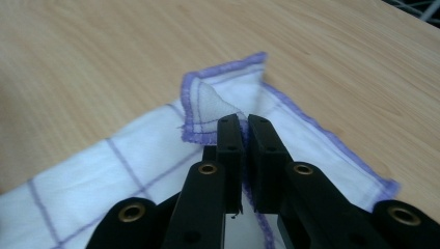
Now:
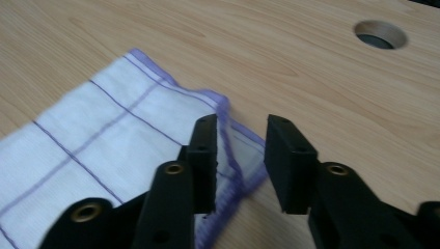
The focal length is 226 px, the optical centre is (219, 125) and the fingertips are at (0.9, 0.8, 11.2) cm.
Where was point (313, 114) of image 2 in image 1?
[419, 158]
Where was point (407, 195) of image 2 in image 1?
out of view
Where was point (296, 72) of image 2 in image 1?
[399, 111]
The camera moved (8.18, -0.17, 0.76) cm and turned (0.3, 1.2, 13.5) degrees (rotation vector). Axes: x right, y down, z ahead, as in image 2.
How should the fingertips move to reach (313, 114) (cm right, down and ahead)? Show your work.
Same point in image 1: (419, 158)
Lens distortion: small
Without the rotation = (419, 158) rotated by (-0.3, -1.2, -13.5) degrees = (413, 112)
Disparity in x = 413 − 313 = 100 px
Pixels from centre = 413 − 219 = 194 px
Depth = (focal length × move right − pixels from centre × move ahead) ÷ disparity = (226 × 8.18 − 194 × 0.76) ÷ 100 = (1848.68 − 147.44) ÷ 100 = 1701.24 ÷ 100 = 17.0 cm
Right of the camera = (x − centre x) × depth ÷ focal length = (313 − 219) × 17.0 ÷ 226 = 7.1 cm
Down from the camera = (y − centre y) × depth ÷ focal length = (114 − 125) × 17.0 ÷ 226 = -0.8 cm
Offset = (right, down, depth) − fingertips = (7.1, -0.8, 17.0) − (0.9, 0.8, 11.2) = (6.2, -1.6, 5.8) cm
Would closing now pinch that exact spot? no
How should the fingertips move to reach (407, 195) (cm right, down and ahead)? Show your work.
Same point in image 1: out of view, so can't triangulate
Estimated depth ≈ 13.2 cm
Right of the camera ≈ 11.1 cm
Down from the camera ≈ 4.2 cm
Offset = (right, down, depth) − fingertips = (11.1, 4.2, 13.2) − (0.9, 0.8, 11.2) = (10.2, 3.4, 2.0) cm
Would closing now pinch that exact spot? no
